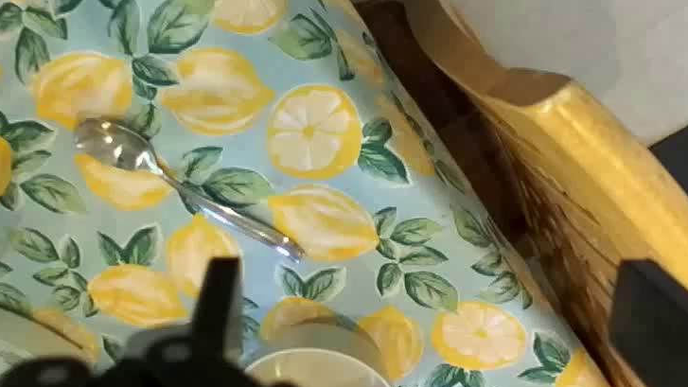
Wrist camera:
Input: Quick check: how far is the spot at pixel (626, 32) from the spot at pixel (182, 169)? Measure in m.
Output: 0.95 m.
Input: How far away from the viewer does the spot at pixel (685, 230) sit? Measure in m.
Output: 0.32 m.
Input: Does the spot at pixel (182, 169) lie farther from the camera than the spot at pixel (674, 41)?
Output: No.
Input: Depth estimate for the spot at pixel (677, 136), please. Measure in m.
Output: 1.32 m.
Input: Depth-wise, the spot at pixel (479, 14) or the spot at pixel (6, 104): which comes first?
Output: The spot at pixel (6, 104).
